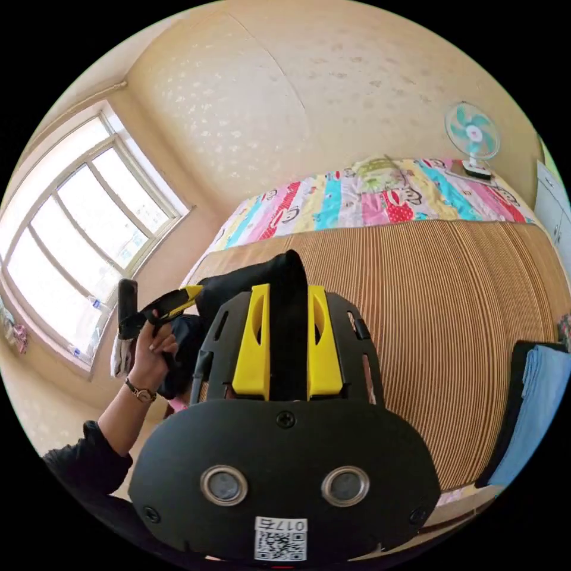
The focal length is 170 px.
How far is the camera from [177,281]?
156.6 centimetres

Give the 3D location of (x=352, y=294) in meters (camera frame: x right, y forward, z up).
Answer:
(0.209, 0.493, -0.004)

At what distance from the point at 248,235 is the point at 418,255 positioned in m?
1.007

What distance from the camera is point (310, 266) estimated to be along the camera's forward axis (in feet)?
2.135

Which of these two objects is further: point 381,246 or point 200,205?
point 200,205

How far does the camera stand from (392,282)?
449 millimetres

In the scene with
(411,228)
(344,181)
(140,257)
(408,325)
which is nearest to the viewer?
(408,325)

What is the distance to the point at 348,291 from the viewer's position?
505 millimetres

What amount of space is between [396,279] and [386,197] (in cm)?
55.3

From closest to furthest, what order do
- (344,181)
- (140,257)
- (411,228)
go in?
(411,228)
(344,181)
(140,257)

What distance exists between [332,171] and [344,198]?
591 mm

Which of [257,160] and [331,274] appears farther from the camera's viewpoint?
[257,160]

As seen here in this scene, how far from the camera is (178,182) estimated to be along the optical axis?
1484 millimetres

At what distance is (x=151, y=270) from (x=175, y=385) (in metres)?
1.374

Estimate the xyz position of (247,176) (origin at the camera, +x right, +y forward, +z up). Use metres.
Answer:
(-0.395, 1.472, 1.220)

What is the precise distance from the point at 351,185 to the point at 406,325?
964 millimetres

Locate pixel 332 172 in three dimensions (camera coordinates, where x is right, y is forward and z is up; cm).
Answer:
(40.1, 115.5, 100.8)

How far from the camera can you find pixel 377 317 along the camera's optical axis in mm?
415

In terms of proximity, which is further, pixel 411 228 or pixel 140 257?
pixel 140 257

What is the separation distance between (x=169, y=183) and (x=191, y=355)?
1948 millimetres

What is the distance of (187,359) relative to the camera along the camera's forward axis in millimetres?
576

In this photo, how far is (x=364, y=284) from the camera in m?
0.494

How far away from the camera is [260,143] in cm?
115.0
